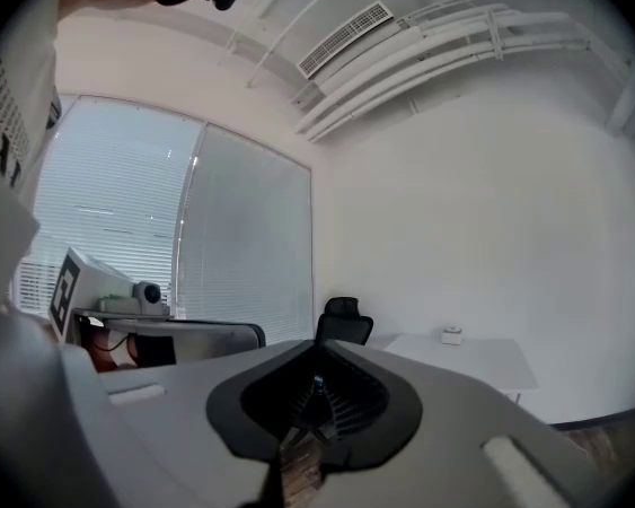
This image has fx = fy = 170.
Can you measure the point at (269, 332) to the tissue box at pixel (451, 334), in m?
Around 1.38 metres

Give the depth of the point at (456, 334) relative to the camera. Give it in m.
Around 0.90 metres

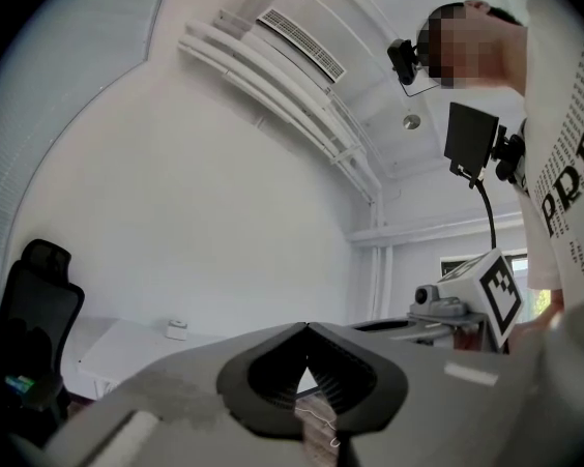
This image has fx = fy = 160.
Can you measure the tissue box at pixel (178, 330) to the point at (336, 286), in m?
Around 1.74 metres

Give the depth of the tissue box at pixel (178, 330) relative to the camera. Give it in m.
Around 0.78 metres

